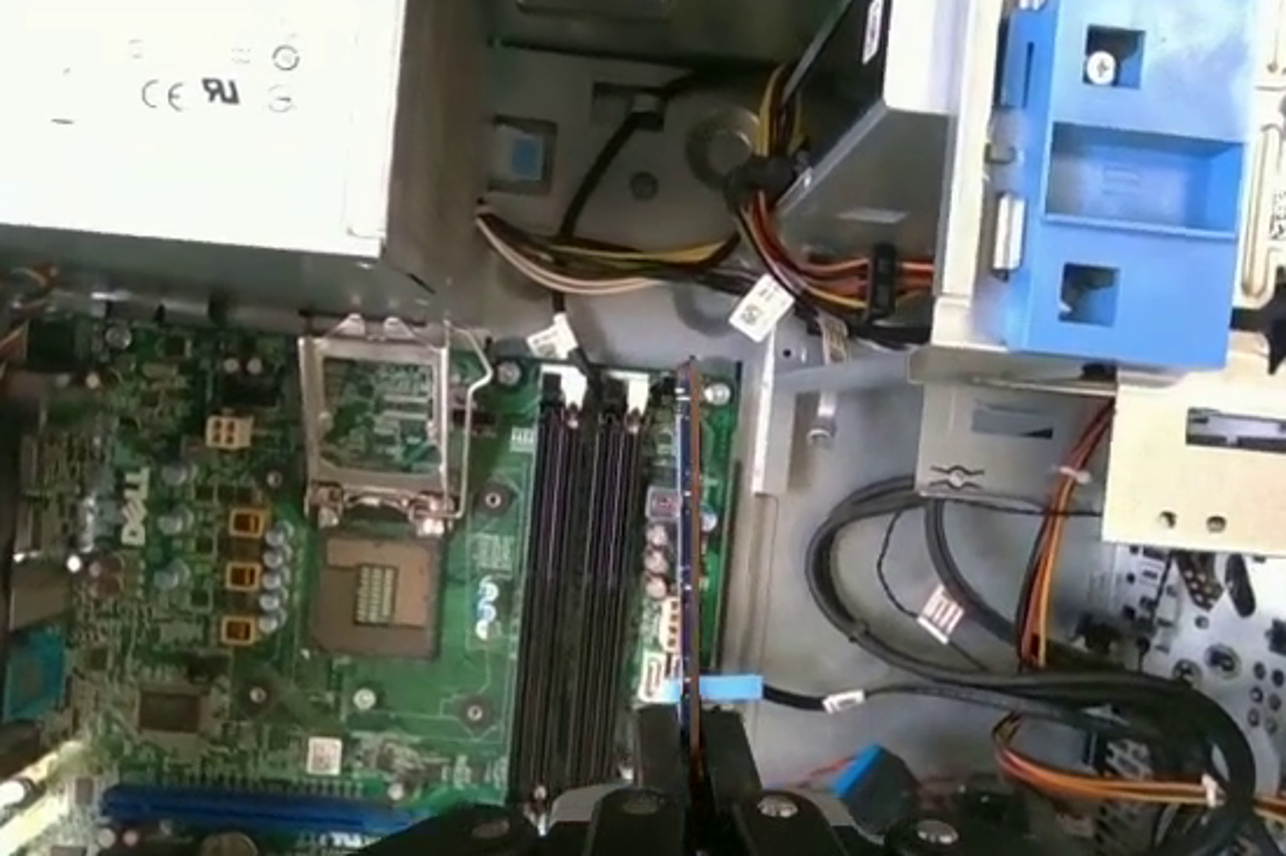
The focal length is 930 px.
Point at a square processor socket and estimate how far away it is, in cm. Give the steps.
Position in the image: (377, 604)
Edge pixels: (317, 591), (438, 602)
Span in pixels = sqrt((438 - 317)^2 + (602 - 591)^2) = 121 px
True span: about 4.1 cm
Depth = focal length * true span / span in pixels = 930 * 4.1 / 121 = 31.5 cm
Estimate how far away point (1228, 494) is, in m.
0.18
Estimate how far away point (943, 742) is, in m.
0.34
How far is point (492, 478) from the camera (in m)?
0.32
